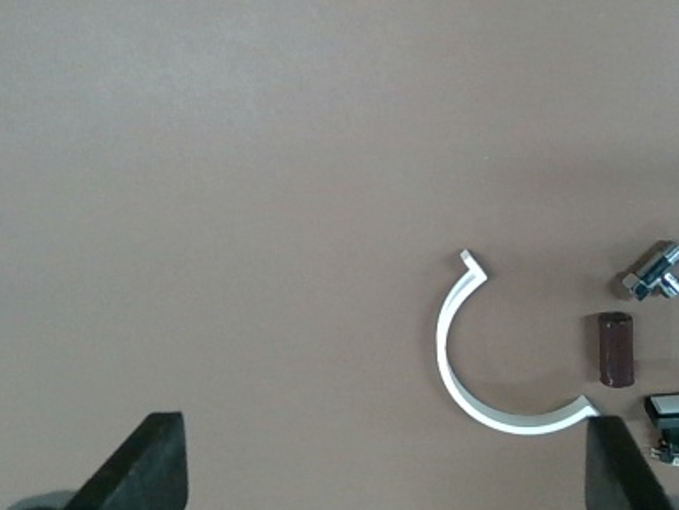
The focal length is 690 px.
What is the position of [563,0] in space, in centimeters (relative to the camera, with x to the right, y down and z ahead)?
(18.8, -21.4, 54.2)

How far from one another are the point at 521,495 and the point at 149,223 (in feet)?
1.384

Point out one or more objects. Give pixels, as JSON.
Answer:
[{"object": "white half ring", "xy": [454, 385]}]

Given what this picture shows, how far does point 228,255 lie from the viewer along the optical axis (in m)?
0.625

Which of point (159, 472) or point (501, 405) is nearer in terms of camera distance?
point (159, 472)

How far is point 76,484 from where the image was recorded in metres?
0.691

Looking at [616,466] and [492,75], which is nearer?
[616,466]

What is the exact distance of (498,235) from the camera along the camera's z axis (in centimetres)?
59.3

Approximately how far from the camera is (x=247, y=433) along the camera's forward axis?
66.1cm

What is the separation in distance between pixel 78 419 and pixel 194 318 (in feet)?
0.485

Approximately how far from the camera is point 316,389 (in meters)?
0.643

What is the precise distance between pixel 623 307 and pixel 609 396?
0.275ft

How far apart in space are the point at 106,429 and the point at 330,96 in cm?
37.1

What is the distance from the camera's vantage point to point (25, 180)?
0.632 m

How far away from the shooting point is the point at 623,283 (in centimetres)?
58.8

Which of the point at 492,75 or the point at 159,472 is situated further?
the point at 492,75

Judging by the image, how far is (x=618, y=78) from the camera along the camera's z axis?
55.0cm

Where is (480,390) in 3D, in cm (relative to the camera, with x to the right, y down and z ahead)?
(13.0, 12.4, 62.6)
